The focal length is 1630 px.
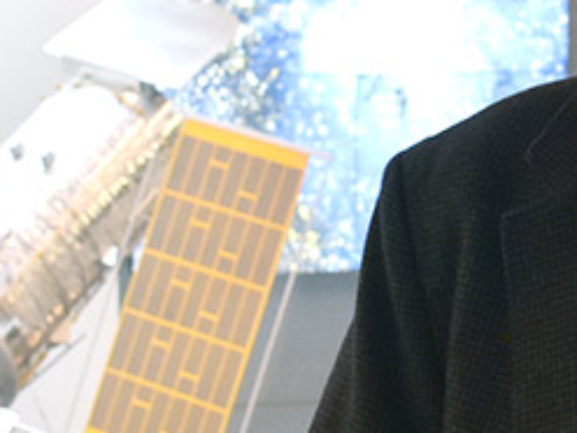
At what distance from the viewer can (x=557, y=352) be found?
1.26 metres

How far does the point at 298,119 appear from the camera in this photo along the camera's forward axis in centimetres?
284

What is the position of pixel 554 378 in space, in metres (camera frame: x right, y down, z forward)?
(0.21, 0.13, 1.25)

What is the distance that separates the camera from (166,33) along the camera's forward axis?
2.80 meters

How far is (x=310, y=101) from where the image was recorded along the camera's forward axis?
2852 mm

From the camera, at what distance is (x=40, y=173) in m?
2.74

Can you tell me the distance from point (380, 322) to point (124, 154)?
4.77 feet

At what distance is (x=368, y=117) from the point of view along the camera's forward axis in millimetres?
2874

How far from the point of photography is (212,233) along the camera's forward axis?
2796 mm

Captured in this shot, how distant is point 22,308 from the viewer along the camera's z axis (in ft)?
9.08

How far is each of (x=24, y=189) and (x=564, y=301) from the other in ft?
5.30

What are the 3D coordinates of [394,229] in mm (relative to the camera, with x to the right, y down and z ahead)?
(90, 11, 1368)

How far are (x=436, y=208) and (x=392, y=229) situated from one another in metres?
0.04

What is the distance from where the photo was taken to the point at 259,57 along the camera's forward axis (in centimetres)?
281

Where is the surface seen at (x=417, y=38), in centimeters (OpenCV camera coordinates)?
(23, -32, 290)
